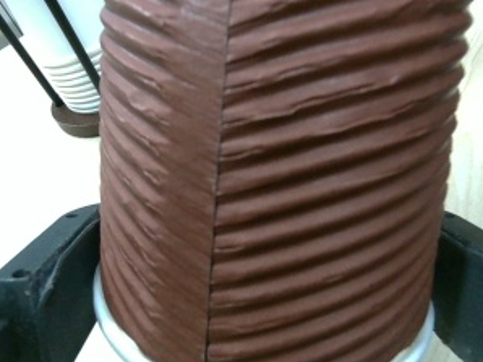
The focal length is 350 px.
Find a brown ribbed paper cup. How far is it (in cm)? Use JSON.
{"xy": [279, 101], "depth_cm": 4.6}
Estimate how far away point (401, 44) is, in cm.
4.6
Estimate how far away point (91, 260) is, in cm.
8.1
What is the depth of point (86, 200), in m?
0.226
